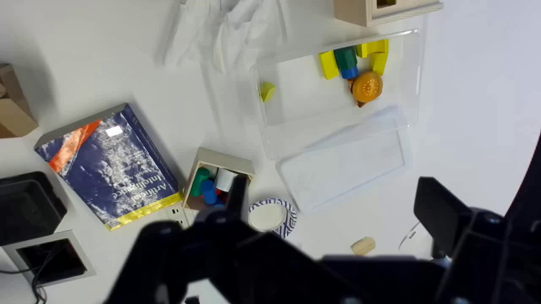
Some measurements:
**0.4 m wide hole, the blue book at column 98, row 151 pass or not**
yes

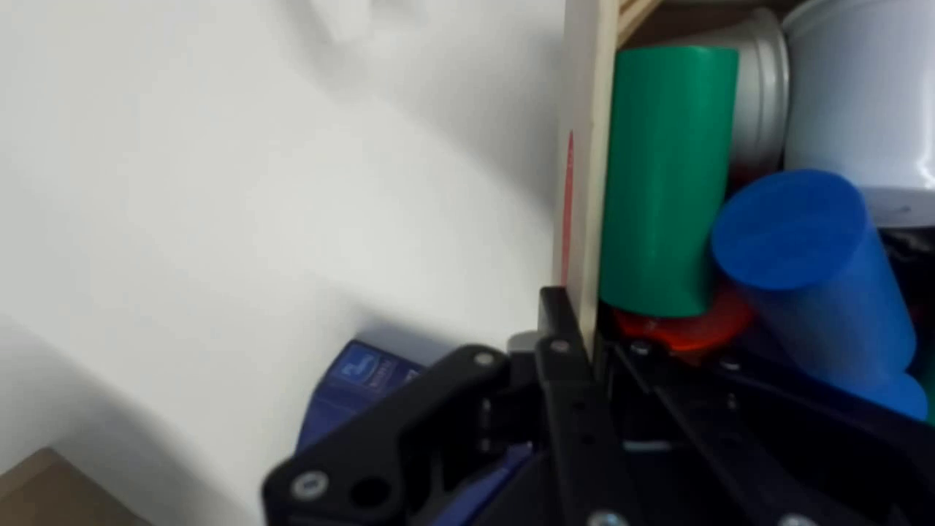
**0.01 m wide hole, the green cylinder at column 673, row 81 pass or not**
no

